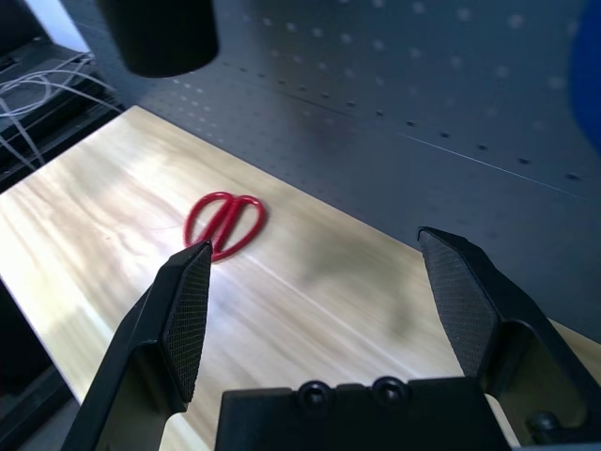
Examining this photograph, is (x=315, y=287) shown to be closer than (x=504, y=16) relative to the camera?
No

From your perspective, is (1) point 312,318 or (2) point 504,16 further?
(1) point 312,318

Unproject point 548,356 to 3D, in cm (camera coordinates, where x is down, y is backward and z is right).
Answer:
(2.6, -7.1, 4.9)

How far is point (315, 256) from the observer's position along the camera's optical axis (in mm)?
363

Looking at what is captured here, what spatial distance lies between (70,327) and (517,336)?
384 millimetres

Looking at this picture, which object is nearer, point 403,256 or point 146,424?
point 146,424

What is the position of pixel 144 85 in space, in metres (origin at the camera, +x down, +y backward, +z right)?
(-0.194, -0.508, -0.212)

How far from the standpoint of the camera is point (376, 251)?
1.175ft

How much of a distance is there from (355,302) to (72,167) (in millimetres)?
430

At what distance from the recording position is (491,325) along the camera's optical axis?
82 millimetres

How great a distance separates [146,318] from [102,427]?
0.026m

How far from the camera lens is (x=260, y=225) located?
1.279 feet

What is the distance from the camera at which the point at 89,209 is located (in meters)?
0.447

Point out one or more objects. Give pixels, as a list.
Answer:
- black cup [160, 33]

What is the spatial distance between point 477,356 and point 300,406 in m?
0.051

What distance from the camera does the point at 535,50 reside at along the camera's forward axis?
0.559ft

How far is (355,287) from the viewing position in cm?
33.7

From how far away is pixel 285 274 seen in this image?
0.355 metres
